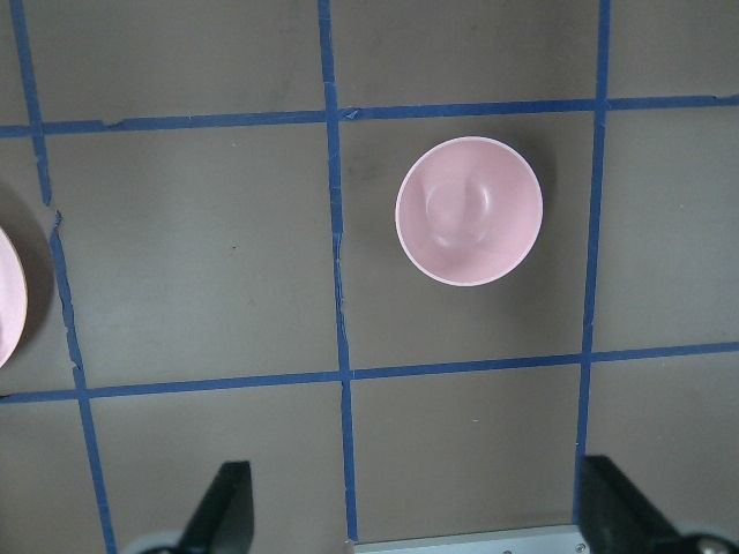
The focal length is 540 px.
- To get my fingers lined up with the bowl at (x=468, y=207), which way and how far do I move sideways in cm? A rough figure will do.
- Right by 7 cm.
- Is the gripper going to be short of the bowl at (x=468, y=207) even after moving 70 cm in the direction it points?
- Nope.
